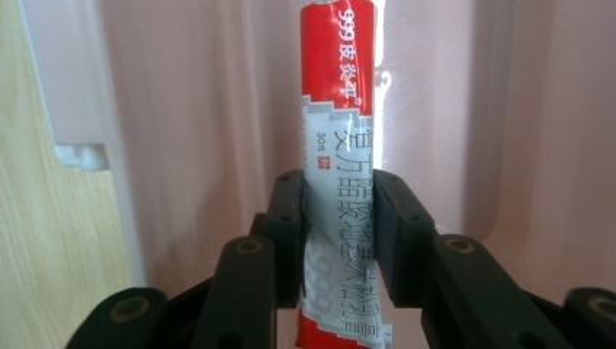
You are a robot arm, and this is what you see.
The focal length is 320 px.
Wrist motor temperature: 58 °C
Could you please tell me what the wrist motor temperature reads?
The wrist motor temperature reads 58 °C.
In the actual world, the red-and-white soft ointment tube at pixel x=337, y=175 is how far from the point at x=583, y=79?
13.0 centimetres
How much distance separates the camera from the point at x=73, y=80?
7.3 centimetres
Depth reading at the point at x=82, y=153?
7.7 centimetres
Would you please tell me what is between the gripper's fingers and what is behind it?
A red and white tube is between the fingers, with a pale pink plastic container behind it.
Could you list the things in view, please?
Red and white tube, pale pink plastic container, black gripper fingers, wood-grain surface
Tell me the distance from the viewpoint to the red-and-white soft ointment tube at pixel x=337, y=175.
7.7 centimetres
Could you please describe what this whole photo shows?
A red and white tube with Chinese writing and the number 999 is between the black fingers of a gripper. Behind it is a pale pink plastic container. A light wood-grain surface can be seen at the left.
